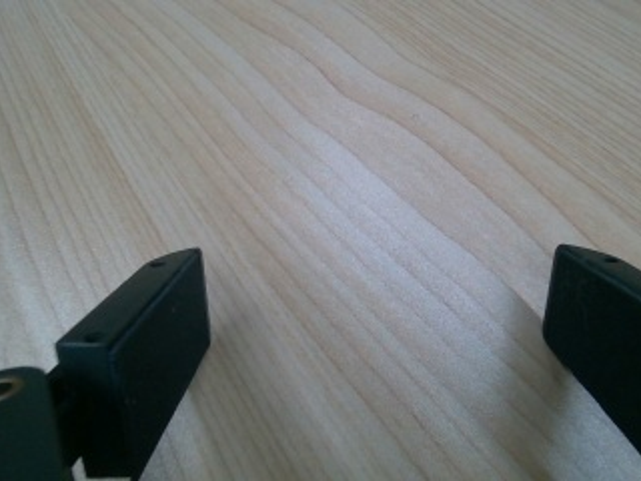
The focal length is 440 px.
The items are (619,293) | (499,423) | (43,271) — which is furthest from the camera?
(43,271)

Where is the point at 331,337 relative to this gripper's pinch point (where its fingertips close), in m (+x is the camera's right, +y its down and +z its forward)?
(-0.011, 0.016, -0.010)

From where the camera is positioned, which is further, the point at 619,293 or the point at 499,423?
the point at 499,423

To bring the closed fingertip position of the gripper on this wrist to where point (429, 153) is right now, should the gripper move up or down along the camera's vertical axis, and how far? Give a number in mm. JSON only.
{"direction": "up", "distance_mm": 32}

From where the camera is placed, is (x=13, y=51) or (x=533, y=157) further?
(x=13, y=51)

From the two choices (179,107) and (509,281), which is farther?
(179,107)

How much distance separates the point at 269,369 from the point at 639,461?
0.080m

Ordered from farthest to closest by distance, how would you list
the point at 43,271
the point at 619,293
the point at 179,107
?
the point at 179,107 > the point at 43,271 > the point at 619,293

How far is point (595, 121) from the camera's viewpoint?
13.1cm

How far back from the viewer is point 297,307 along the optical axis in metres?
0.105

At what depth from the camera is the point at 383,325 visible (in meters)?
0.102

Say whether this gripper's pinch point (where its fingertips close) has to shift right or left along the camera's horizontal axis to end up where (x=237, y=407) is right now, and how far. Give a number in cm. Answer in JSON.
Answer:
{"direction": "left", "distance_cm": 3.2}

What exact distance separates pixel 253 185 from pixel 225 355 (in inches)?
1.87

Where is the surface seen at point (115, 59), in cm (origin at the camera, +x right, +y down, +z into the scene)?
(-6.9, -6.1, 15.0)

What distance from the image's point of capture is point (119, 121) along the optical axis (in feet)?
0.446

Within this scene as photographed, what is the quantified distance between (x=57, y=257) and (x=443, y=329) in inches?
3.87

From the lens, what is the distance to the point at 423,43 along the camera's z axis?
5.93 inches

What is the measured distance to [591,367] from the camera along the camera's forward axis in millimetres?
75

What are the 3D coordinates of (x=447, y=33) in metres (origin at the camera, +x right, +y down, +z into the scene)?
(0.046, -0.074, 0.153)

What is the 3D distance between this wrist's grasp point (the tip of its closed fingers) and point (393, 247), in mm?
7

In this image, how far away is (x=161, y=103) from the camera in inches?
5.48

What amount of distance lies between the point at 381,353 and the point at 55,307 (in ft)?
0.259

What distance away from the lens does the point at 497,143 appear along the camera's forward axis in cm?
12.8

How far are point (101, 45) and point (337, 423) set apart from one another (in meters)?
0.147

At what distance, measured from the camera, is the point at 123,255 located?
114mm

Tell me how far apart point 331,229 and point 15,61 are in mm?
126

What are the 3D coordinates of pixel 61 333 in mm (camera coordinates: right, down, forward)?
(-60, 22, 104)
